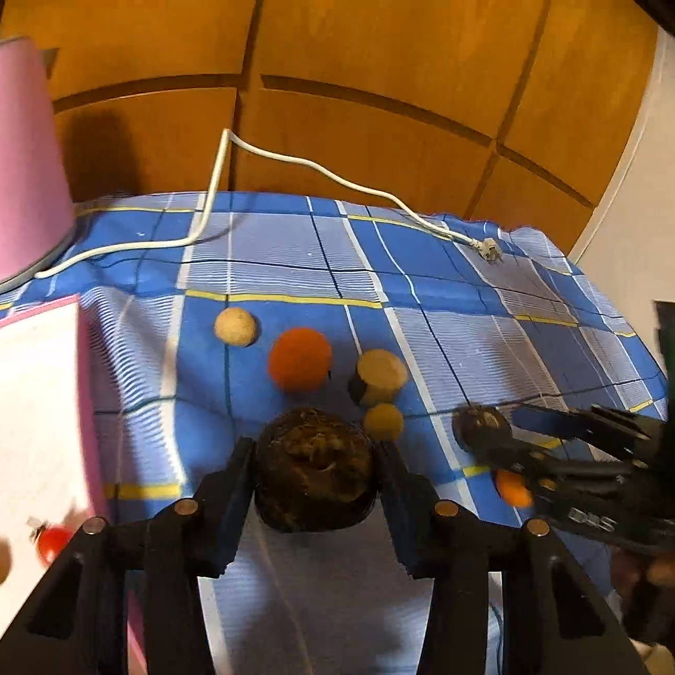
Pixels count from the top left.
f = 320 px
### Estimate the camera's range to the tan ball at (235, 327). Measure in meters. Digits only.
0.197

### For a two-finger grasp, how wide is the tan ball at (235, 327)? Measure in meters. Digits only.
0.030

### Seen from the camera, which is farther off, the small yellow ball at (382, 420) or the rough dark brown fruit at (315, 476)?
small yellow ball

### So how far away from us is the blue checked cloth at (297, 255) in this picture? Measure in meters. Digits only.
0.293

